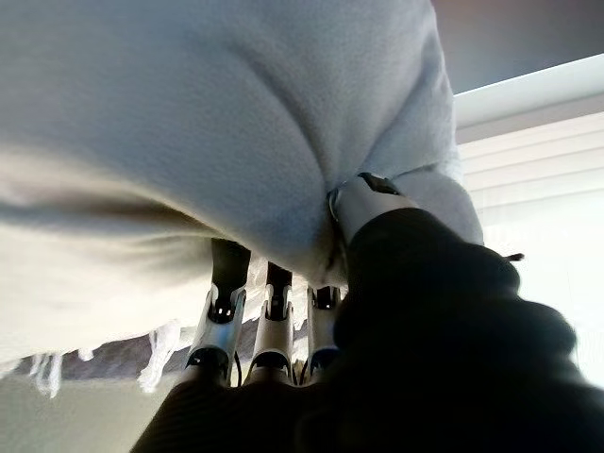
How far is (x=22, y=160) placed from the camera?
70mm

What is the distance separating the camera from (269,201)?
0.087 m

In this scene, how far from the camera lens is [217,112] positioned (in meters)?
0.076

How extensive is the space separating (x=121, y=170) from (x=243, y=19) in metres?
0.049

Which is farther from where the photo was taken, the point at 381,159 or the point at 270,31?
the point at 381,159

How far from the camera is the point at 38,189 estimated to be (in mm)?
75

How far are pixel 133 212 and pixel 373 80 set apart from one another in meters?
0.087

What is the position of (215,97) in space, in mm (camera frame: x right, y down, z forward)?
(-22, -35, 76)

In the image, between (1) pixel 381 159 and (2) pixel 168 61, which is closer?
(2) pixel 168 61

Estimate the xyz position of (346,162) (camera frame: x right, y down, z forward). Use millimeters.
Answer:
(16, -23, 99)

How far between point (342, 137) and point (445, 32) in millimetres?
828

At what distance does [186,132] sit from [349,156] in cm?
5.2

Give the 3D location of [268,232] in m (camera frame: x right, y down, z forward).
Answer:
(-0.010, 0.001, 0.090)

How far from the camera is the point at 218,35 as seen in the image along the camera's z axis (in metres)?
0.072

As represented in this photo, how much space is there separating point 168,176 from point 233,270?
0.145 ft

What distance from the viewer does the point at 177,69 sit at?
0.072m

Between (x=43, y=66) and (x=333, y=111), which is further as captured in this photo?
(x=333, y=111)

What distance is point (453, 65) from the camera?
706 millimetres

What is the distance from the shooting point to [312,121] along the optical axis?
0.089 meters

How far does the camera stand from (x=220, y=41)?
7.2cm
